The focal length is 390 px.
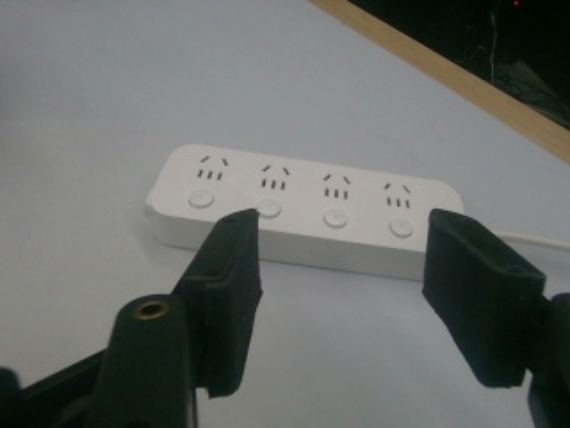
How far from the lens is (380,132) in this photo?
0.36 meters

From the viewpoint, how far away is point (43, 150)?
301mm

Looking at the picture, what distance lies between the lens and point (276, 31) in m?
0.48

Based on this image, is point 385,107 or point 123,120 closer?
point 123,120

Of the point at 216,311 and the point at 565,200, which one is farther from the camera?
the point at 565,200

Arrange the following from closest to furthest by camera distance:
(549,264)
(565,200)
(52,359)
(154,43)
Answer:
(52,359), (549,264), (565,200), (154,43)

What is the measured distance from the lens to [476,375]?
0.256 feet

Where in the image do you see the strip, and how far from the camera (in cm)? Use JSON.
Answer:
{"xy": [301, 209], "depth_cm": 24.4}

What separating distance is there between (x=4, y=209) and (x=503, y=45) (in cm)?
216.3

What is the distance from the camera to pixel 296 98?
0.38m

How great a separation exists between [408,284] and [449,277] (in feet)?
0.57

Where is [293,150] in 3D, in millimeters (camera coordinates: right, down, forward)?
(7, -54, 330)

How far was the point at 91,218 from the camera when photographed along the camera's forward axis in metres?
0.26

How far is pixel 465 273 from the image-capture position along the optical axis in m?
0.08

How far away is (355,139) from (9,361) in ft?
0.94

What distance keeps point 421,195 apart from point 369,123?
127 mm

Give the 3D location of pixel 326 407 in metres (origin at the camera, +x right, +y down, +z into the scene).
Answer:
(0.022, 0.100, 0.199)

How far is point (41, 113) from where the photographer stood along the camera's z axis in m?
0.33
